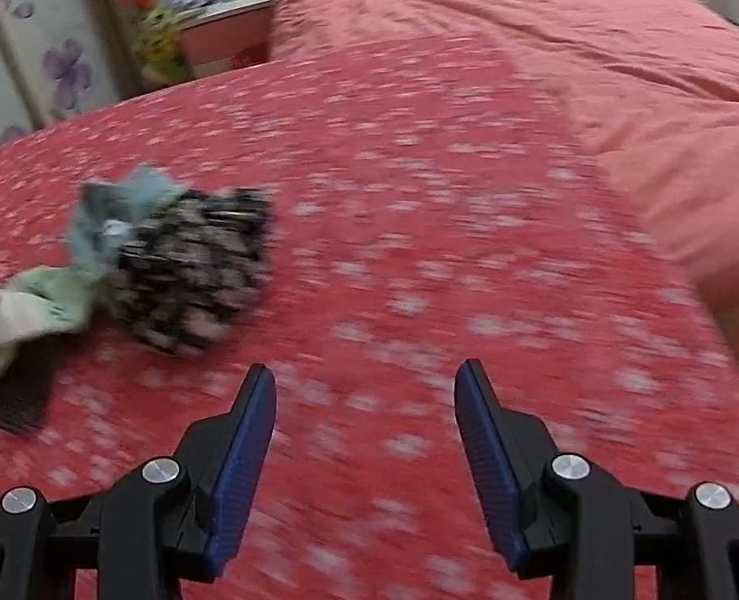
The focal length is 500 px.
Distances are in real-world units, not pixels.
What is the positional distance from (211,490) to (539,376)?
0.137 m

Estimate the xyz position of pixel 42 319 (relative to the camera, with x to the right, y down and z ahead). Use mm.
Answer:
(-161, 13, 206)

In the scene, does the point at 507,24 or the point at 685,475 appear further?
the point at 507,24

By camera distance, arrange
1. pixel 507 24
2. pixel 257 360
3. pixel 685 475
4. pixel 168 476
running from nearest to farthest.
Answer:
1. pixel 168 476
2. pixel 685 475
3. pixel 257 360
4. pixel 507 24

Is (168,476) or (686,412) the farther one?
(686,412)

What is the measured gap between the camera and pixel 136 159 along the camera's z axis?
334mm

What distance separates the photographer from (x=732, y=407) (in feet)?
0.495

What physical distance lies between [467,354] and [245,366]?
0.090 meters

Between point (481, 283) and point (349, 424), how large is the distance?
8.4 cm

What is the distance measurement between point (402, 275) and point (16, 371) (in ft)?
0.676

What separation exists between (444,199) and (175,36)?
2071 mm

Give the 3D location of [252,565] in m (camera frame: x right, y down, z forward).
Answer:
(-0.039, 0.089, 0.145)

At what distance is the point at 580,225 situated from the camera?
0.225 meters

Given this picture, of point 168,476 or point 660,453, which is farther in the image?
point 660,453

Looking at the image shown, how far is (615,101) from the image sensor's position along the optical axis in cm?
77.4

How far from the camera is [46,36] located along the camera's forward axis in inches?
52.19

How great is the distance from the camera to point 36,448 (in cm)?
18.0

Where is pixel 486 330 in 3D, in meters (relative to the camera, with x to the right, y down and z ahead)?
(0.047, 0.013, 0.194)

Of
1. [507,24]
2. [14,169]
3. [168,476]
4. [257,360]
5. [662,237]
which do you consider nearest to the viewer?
[168,476]

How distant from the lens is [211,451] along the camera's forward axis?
84 mm

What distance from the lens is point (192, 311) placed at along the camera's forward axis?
18.9 centimetres

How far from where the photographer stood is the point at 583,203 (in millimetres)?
234

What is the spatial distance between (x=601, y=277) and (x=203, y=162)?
256 millimetres
